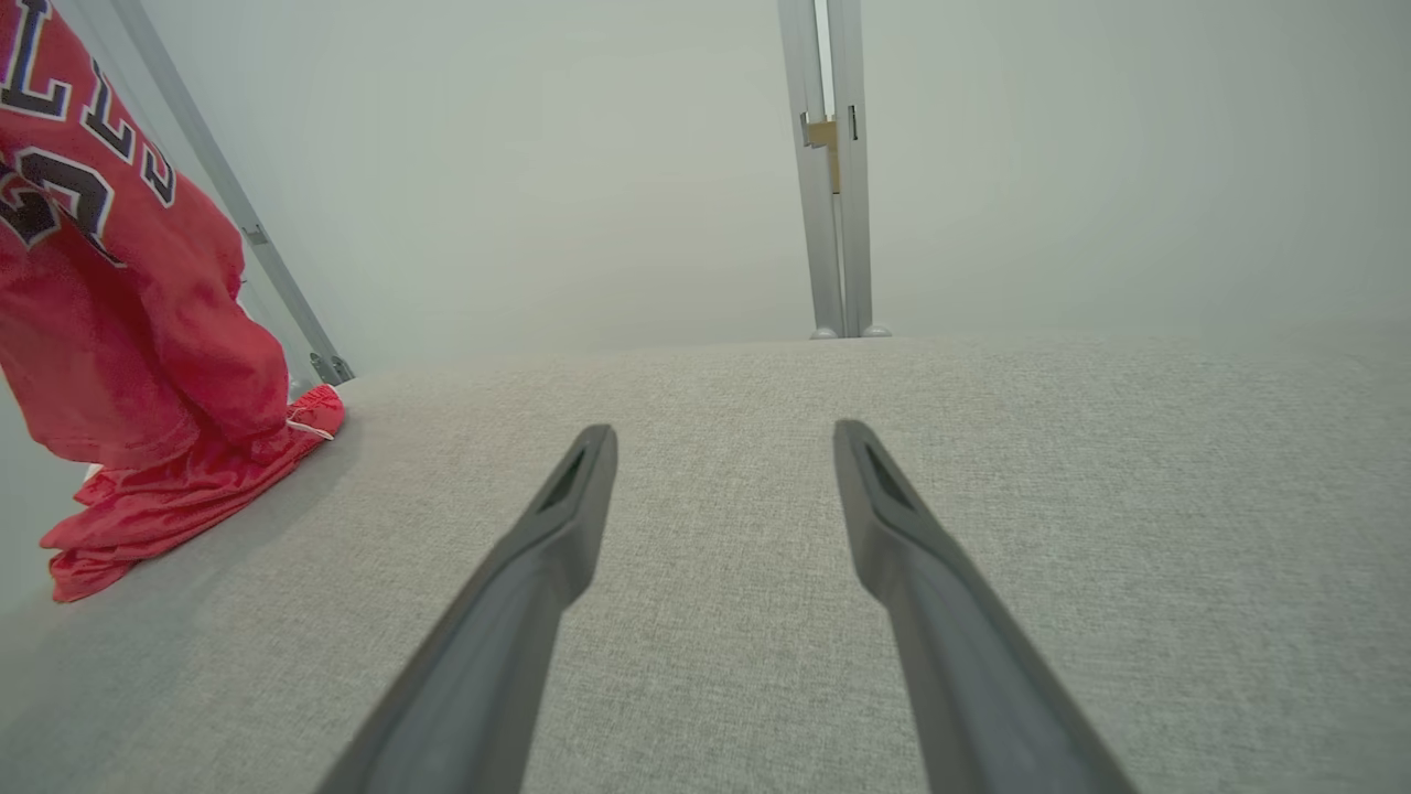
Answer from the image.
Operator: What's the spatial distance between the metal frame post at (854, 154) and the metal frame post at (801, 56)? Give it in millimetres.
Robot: 115mm
